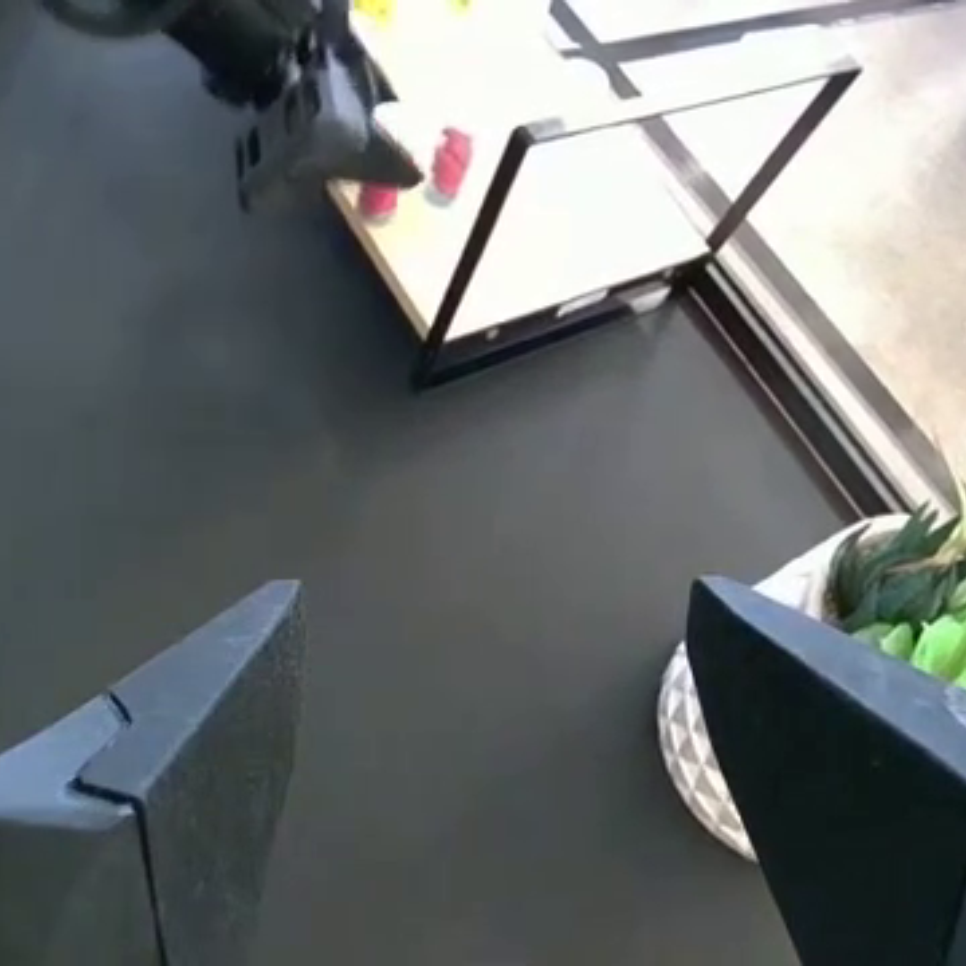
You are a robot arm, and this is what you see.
from the fingertips, is the plant pot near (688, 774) under 100 mm away
(Y/N) Answer: N.
